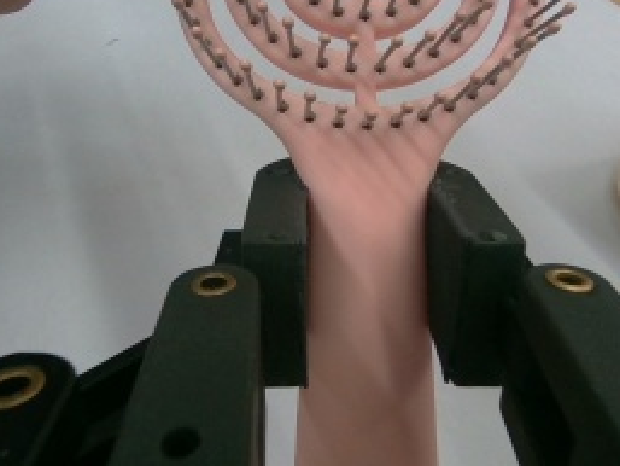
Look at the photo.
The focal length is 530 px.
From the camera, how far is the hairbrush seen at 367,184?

9.6 centimeters

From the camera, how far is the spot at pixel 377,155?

9.6 centimeters

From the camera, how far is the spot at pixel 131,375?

7.2 centimeters

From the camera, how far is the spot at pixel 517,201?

25.3 centimeters

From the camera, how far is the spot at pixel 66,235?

22.5 centimeters

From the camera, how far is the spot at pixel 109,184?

24.5 centimeters

